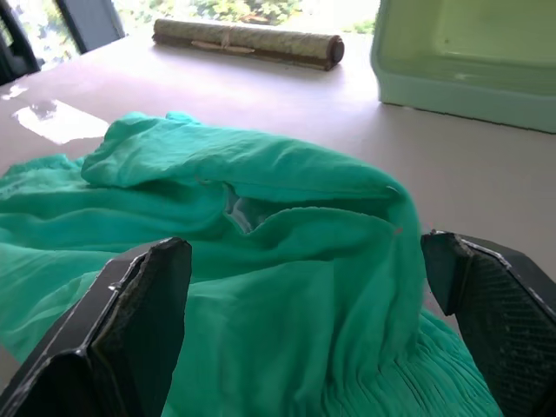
Camera distance of the spot at 376,350 in millimeters?
Approximately 122 mm.

Estimate how far from the lens the spot at 205,165 is. Report lengths in millimeters.
The depth is 190 mm.

How far does the spot at 129,274 sit from the spot at 87,89 in millimeters?
505 mm

Which is the far one, the spot at 234,101 or the spot at 281,358?
The spot at 234,101 sits farther back.

Distance of the spot at 70,244 from the lens in millimeters?
About 225 mm from the camera.

Compute the depth of the spot at 129,274 in camera coordinates. Report lengths in millimeters.
Around 70 mm.

Work out how far the spot at 87,89 is from the camera's viewpoint. Report lengths in millimeters.
It's 477 mm away.

